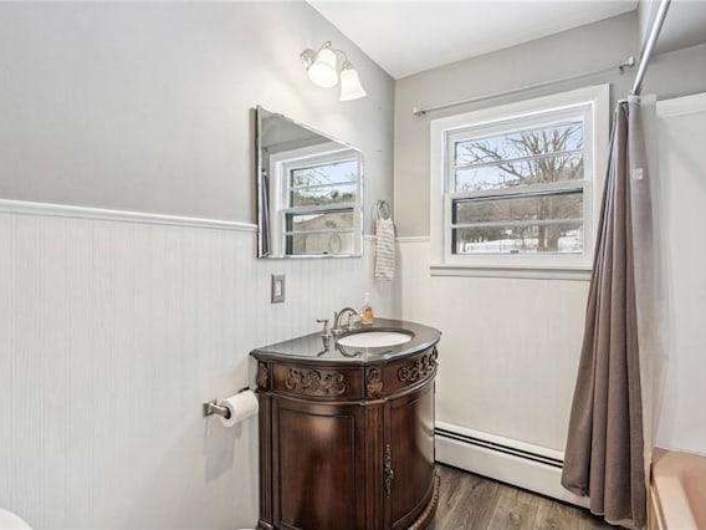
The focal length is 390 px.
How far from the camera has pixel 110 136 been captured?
3.76 ft

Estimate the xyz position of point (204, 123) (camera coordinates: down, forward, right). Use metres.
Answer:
(-0.51, 1.40, -0.53)

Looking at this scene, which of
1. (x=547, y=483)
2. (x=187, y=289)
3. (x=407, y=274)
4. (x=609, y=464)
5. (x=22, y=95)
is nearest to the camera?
(x=22, y=95)

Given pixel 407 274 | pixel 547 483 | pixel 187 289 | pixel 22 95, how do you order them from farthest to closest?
1. pixel 407 274
2. pixel 547 483
3. pixel 187 289
4. pixel 22 95

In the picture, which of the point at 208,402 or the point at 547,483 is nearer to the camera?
the point at 208,402

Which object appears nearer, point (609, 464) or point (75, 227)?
point (75, 227)

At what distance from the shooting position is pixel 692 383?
63.3 inches

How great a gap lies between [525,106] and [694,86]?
70 centimetres

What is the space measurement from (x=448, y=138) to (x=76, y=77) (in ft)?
6.17

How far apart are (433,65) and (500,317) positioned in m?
1.57

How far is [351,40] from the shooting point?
83.9 inches

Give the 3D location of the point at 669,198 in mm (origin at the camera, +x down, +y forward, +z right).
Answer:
(-288, 1647, 1375)

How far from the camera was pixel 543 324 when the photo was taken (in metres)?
2.04

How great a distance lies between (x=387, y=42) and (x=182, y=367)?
6.35 ft

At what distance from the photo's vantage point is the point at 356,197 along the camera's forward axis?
2.17 m

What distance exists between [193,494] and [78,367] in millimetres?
626

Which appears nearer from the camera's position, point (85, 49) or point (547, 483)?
point (85, 49)

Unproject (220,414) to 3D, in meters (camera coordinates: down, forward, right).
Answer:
(0.54, 1.40, -0.48)

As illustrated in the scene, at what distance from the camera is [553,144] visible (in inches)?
82.2

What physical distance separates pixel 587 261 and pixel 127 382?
2051 mm

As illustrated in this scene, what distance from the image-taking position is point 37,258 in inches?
39.5

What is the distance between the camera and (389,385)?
58.9 inches

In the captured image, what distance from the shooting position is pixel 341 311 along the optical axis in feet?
6.37
